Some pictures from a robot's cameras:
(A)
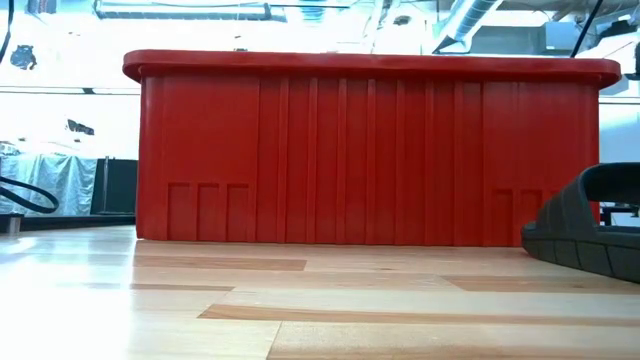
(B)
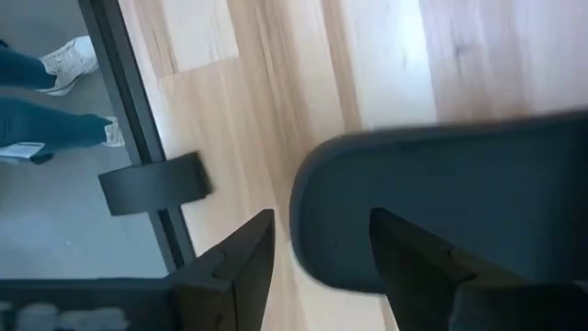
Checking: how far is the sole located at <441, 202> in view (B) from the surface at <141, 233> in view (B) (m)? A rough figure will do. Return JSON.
{"value_m": 1.24}

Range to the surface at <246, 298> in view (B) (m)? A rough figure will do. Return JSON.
{"value_m": 0.07}

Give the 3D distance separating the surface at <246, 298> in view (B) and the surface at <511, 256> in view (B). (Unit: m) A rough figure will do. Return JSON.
{"value_m": 0.12}

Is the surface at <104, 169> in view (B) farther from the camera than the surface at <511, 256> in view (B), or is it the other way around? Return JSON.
{"value": "surface at <104, 169> in view (B)"}

